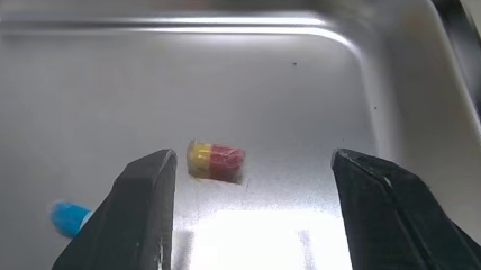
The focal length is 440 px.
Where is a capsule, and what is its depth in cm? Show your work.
Location: (210, 160)
Edges: (187, 157), (243, 166)
Span in pixels = √((243 - 187)² + (166 - 157)²) = 57 px
True span ≈ 1.7 cm
Distance from the camera = focal length · true span / span in pixels = 440 · 1.7 / 57 = 13.1 cm
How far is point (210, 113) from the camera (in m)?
0.15
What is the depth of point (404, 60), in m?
0.14
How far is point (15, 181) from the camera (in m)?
0.14
